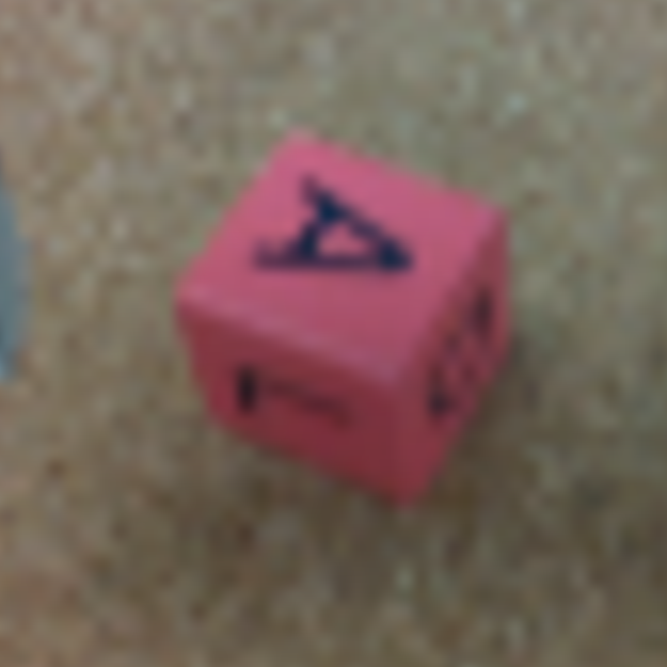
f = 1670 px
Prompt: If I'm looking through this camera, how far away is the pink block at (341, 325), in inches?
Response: 9.0 inches

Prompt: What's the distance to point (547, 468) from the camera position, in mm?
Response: 253 millimetres

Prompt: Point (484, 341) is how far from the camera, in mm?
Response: 251 millimetres

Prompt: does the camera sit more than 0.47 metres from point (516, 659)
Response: no

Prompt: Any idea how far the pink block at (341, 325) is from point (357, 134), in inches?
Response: 2.9 inches

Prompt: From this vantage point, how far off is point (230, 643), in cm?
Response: 24.1 centimetres

